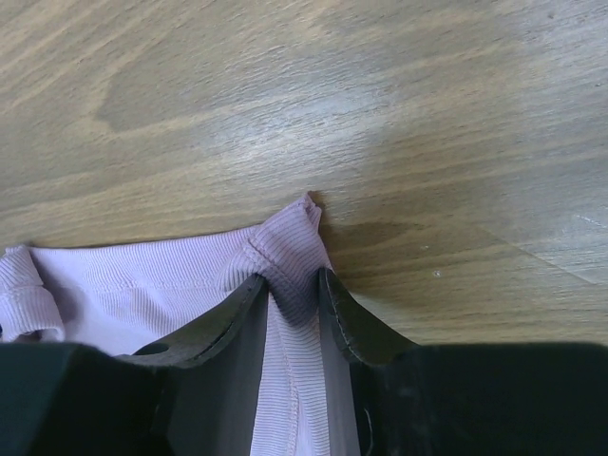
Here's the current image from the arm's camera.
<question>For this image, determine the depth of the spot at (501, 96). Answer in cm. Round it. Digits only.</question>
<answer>11</answer>
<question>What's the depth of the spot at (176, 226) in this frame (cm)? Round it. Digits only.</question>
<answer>17</answer>
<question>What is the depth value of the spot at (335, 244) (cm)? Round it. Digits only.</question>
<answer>15</answer>
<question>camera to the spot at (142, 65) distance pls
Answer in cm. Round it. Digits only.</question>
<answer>15</answer>
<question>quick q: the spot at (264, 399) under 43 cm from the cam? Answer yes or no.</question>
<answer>yes</answer>
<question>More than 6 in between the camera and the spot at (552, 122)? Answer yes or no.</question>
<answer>no</answer>
